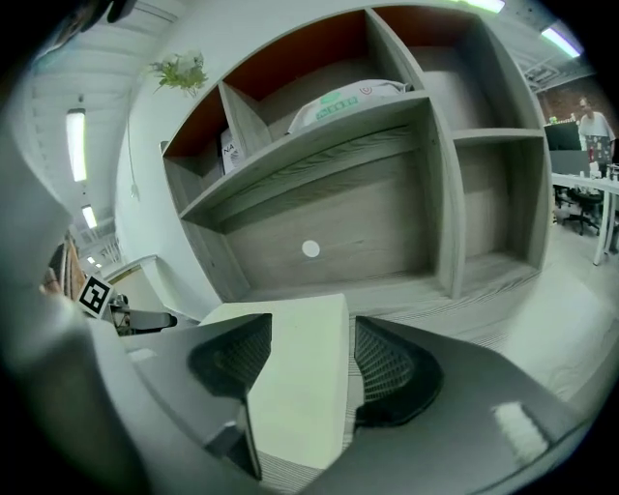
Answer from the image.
<question>How far away does pixel x=244, y=176 sit from the point where this was shot (cm)?</question>
<answer>I'd estimate 27.0 cm.</answer>
<question>For this image, determine the depth of pixel x=317, y=272. Report lengths in cm.</question>
<answer>It's about 41.9 cm away.</answer>
<question>Find out if pixel x=352, y=254 is farther than 90 cm from the camera
Yes or no?</question>
<answer>No</answer>
<question>Pixel x=274, y=128 closer than pixel x=204, y=287? Yes or no?</question>
<answer>Yes</answer>
<question>Compute the depth of pixel x=398, y=133 in camera coordinates. Report lengths in cm.</question>
<answer>About 22.4 cm.</answer>
<question>Quick one: depth of pixel x=379, y=165 (cm)?</question>
<answer>Roughly 27.2 cm from the viewpoint.</answer>
